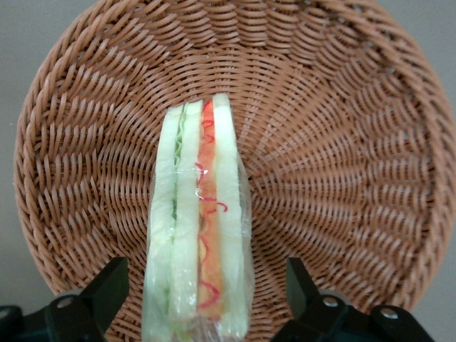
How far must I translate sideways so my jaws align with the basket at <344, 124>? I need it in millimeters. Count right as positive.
+100
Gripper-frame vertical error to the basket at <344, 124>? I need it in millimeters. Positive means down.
-82
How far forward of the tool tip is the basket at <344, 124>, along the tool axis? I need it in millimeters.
60
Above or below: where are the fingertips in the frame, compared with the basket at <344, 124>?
below
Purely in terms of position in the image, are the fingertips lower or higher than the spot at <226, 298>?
higher
